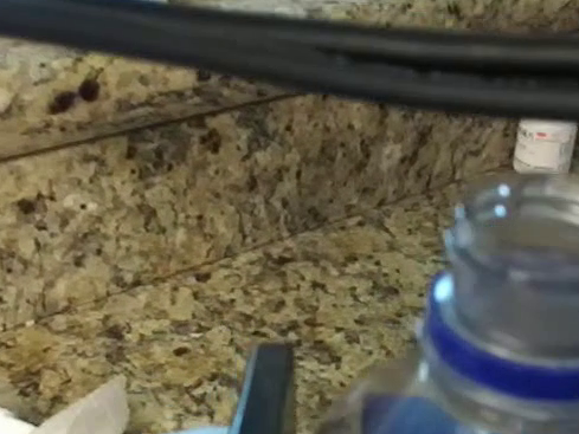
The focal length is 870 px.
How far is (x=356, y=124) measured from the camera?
446mm

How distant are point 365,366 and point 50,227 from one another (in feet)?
0.470

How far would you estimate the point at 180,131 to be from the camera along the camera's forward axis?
0.389 meters

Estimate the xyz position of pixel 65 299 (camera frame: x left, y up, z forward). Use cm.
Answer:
(9.7, -3.7, 39.1)

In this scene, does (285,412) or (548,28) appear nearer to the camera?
(285,412)

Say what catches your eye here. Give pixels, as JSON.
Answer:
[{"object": "clear plastic bottle", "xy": [540, 276]}]

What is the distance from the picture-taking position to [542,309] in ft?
0.516

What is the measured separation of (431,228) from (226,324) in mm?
135

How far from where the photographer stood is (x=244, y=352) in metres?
0.370

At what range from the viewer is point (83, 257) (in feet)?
1.270

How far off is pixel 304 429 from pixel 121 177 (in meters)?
0.135

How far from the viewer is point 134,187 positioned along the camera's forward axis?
38.8 centimetres

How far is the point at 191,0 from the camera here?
0.412m

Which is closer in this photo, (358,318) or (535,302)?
(535,302)

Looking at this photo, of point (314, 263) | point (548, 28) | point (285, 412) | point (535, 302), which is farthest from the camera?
point (548, 28)

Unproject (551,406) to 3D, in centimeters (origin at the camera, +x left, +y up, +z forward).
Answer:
(-5.0, -3.6, 16.1)

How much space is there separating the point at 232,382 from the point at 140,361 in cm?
4.1

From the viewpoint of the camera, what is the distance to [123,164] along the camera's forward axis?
381 mm
